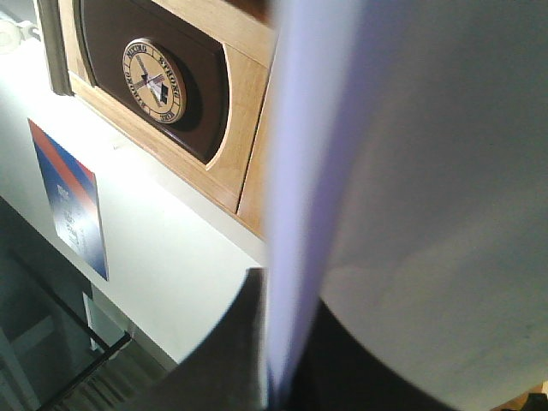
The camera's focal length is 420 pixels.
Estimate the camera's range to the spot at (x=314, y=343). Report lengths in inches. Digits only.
3.1
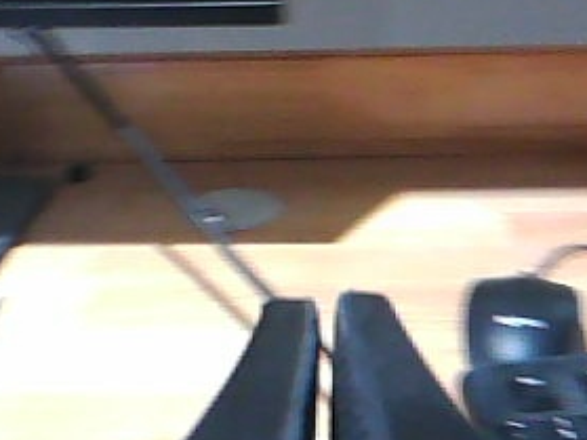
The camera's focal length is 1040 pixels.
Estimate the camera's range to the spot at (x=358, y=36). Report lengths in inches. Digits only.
50.5
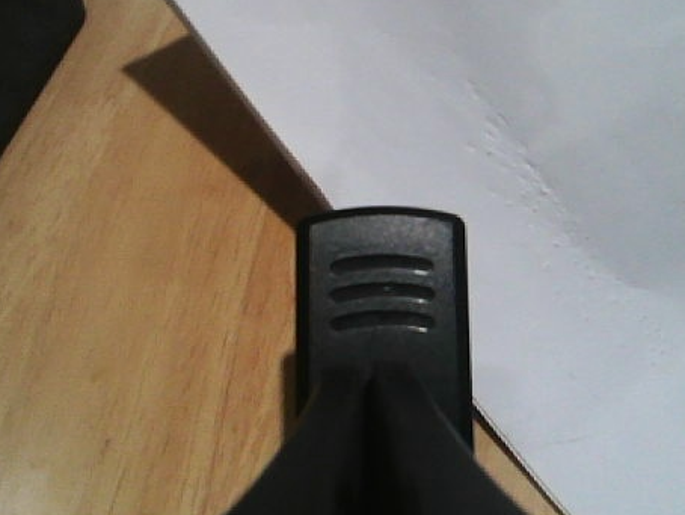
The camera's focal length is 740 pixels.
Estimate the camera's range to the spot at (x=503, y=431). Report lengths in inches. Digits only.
7.9
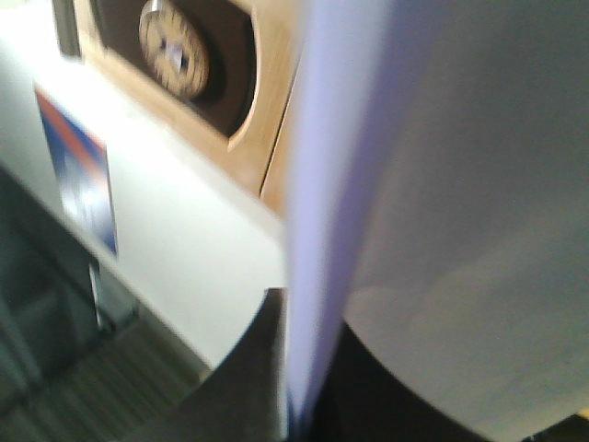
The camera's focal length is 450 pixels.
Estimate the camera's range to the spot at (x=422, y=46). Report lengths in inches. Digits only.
7.5
